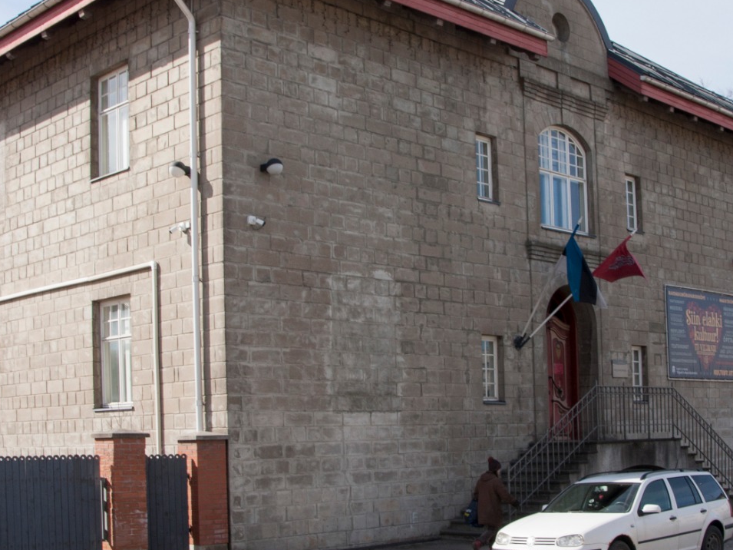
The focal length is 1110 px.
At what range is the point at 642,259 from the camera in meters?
24.2

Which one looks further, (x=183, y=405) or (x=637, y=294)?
(x=637, y=294)

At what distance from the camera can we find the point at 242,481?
613 inches

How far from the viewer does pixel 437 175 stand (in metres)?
19.2

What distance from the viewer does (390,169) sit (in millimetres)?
18377

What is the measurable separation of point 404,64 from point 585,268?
5050 mm

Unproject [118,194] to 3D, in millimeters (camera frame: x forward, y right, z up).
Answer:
(17895, -4023, 1302)

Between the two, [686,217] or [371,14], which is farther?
[686,217]

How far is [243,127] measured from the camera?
1621 centimetres

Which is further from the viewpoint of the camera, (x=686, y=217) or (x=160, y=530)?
(x=686, y=217)

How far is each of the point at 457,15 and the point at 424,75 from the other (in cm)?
115

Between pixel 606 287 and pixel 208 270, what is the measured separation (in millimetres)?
10225

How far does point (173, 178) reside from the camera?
16760 mm

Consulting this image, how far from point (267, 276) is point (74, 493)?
4.14 meters

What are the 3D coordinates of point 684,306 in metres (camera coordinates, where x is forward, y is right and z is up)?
(25.29, 7.24, -0.72)

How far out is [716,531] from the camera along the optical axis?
1549 cm

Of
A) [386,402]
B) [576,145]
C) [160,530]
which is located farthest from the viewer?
[576,145]

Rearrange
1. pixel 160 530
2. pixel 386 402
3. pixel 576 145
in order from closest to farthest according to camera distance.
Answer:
pixel 160 530 → pixel 386 402 → pixel 576 145

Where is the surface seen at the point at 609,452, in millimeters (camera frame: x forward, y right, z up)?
(20066, 4374, -3202)

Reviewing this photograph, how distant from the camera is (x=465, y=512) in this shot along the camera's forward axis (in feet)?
57.2

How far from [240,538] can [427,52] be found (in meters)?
8.94

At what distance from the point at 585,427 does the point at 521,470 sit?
8.50 ft

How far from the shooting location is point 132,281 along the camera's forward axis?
1746 centimetres
